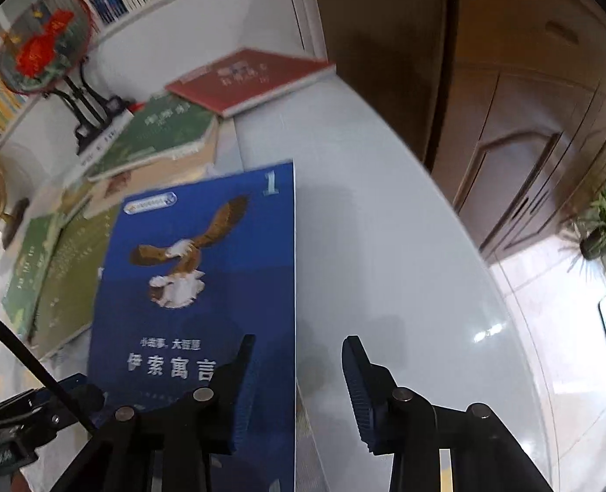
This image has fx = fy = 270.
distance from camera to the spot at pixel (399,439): 2.2 inches
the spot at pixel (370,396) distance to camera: 2.8 inches
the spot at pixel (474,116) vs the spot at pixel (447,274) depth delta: 2.6 inches
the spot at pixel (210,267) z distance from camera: 6.2 inches
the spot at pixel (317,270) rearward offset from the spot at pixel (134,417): 3.9 inches
